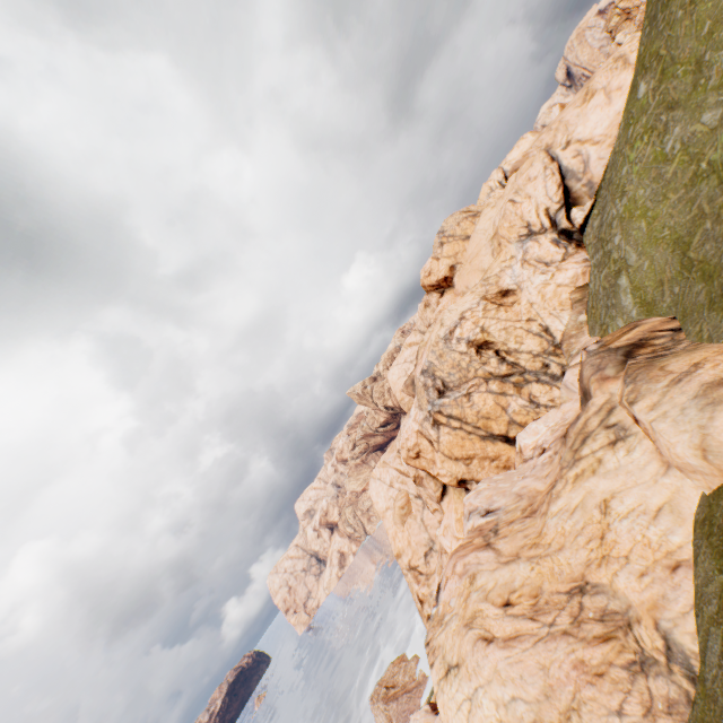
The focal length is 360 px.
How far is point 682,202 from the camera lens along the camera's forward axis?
59.7 feet

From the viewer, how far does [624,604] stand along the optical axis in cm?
1117

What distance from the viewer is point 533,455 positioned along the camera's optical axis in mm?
24719

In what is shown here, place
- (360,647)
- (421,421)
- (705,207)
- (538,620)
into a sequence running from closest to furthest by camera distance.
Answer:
1. (538,620)
2. (705,207)
3. (421,421)
4. (360,647)

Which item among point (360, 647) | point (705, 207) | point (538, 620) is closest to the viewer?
point (538, 620)

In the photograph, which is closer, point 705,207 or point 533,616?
point 533,616

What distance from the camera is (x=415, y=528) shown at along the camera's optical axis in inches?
2351

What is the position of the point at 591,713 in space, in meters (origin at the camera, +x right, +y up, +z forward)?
(6.34, -9.70, 9.97)

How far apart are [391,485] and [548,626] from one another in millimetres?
52374

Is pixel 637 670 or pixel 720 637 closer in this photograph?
pixel 720 637

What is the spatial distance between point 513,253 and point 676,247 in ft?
68.9

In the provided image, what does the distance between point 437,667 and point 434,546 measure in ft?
152

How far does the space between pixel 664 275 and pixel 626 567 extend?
14.8m

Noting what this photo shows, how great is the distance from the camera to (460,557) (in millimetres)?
17766

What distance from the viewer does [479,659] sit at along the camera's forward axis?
41.1 ft

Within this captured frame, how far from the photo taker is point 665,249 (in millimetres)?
18641

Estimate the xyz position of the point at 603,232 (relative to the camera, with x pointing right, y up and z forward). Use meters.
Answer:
(16.63, 8.88, 24.81)

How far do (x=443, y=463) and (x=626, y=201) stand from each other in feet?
91.8

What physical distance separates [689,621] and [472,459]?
92.2 feet

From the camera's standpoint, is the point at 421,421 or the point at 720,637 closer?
the point at 720,637

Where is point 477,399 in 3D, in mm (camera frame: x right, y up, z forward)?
(11161, -3648, 34844)

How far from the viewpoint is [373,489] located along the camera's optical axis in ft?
218

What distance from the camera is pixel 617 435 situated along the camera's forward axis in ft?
50.4
